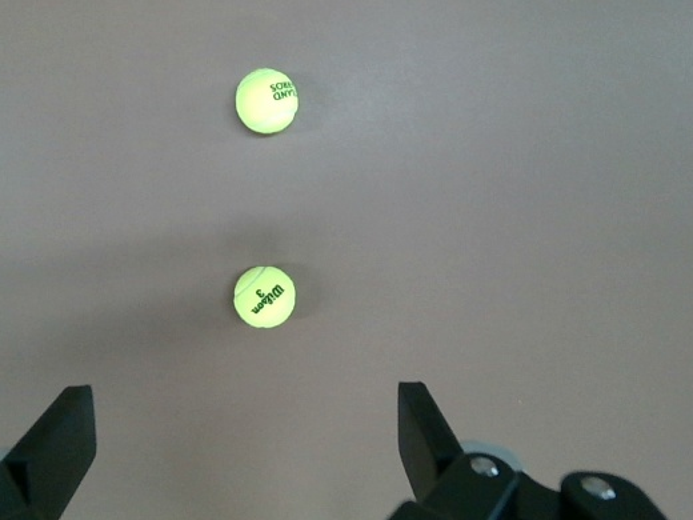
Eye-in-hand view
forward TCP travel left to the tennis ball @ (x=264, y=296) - 37.5cm
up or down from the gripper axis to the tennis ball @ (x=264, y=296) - down
